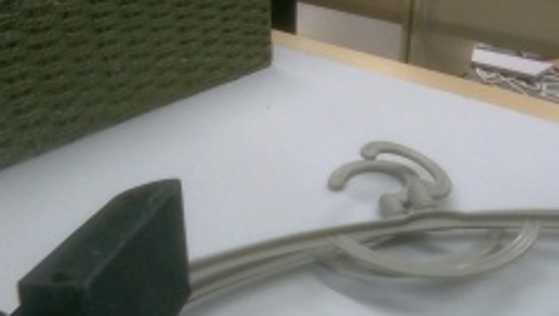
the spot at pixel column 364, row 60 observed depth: 63.5 cm
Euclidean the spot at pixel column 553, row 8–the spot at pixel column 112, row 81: 156.3 cm
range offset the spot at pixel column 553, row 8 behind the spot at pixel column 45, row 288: 149.3 cm
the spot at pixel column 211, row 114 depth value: 47.1 cm
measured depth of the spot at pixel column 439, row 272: 27.2 cm
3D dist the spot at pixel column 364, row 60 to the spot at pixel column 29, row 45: 37.9 cm
